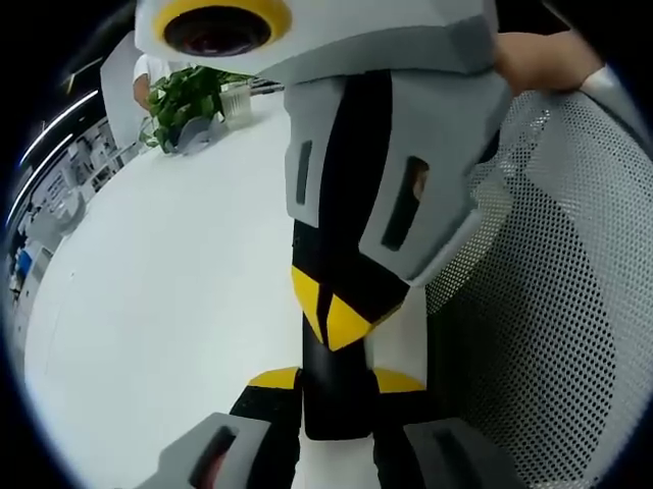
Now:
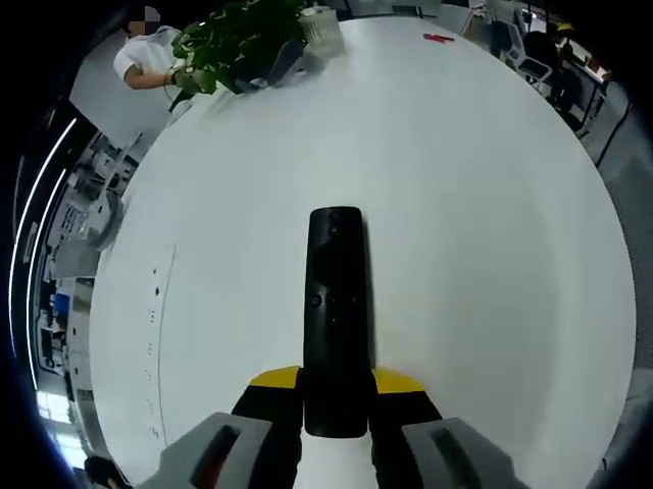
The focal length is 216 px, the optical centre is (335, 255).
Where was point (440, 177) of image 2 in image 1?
[158, 236]
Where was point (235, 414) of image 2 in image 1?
on the gripper
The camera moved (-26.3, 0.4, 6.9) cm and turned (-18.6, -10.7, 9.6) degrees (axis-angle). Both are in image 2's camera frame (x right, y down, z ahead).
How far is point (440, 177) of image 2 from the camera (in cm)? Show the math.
Same point in image 1: (158, 236)
Lens distortion: too large to triangulate
Depth ~ 14.8 cm
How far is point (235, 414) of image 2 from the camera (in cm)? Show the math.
Same point in image 1: it moves with the camera, so can't triangulate
Depth ~ 5.8 cm
